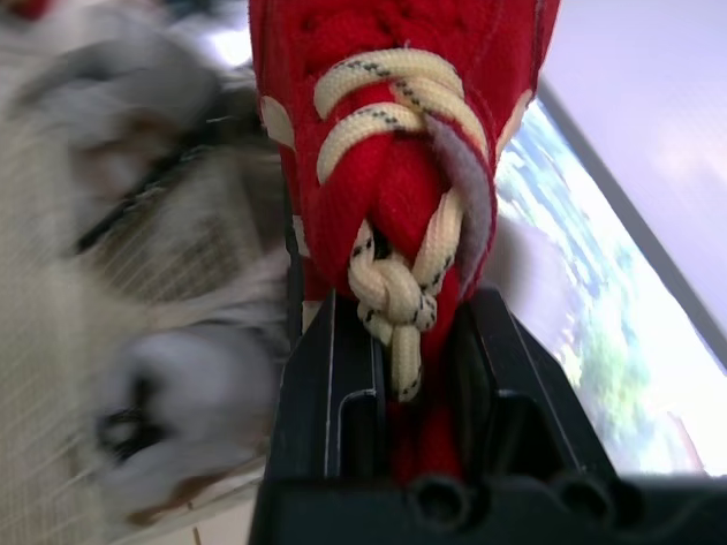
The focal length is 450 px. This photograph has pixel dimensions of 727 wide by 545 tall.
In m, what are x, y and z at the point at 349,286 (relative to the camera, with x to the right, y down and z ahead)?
(-0.002, 0.002, 0.066)

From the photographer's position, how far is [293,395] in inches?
2.41

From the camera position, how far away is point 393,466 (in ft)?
0.23

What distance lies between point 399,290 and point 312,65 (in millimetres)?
39

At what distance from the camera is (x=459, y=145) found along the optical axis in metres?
0.06

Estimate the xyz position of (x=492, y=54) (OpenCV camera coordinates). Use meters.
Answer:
(0.022, -0.037, 0.075)

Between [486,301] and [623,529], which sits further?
[486,301]

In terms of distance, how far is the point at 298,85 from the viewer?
0.07 m

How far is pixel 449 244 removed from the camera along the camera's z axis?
0.205 feet

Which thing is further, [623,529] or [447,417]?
[447,417]

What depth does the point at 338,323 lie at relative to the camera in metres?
0.07

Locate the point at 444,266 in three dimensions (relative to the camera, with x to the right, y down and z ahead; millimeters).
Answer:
(11, -1, 63)

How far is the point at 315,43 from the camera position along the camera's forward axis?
72 mm

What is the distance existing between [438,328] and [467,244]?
0.01 metres

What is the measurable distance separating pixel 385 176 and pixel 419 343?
0.03 m

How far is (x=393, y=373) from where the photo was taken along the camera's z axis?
68mm

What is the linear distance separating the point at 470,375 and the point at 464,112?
0.04m

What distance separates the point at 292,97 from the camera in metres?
0.07

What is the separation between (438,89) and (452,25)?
2.0 cm

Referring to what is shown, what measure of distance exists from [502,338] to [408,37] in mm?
49
